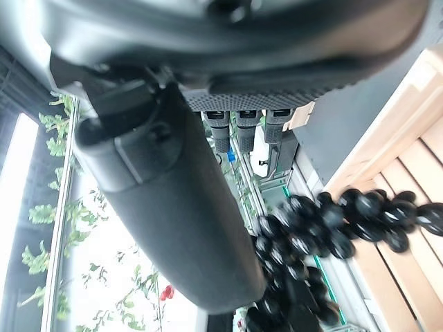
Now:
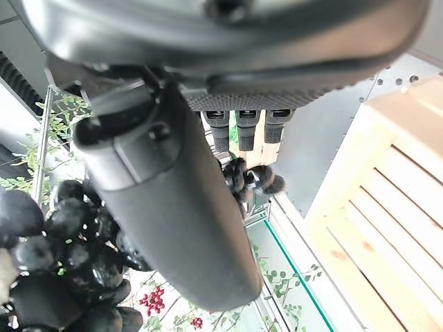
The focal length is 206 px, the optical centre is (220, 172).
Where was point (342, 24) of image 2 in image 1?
on the gripper
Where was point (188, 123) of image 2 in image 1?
on the gripper
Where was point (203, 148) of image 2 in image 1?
on the gripper
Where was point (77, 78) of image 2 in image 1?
on the gripper
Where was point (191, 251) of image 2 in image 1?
moved
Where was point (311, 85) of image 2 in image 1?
on the gripper
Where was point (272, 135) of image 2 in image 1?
on the gripper
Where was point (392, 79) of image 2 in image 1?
out of view
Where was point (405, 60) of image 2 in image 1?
out of view
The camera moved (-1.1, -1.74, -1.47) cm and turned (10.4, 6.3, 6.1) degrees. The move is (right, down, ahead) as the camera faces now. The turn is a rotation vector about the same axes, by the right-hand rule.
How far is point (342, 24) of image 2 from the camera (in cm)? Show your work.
Match in image 1: it moves with the camera, so can't triangulate
Estimated depth: about 4.4 cm
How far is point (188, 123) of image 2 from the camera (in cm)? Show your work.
Match in image 1: it moves with the camera, so can't triangulate
Estimated depth: about 6.3 cm
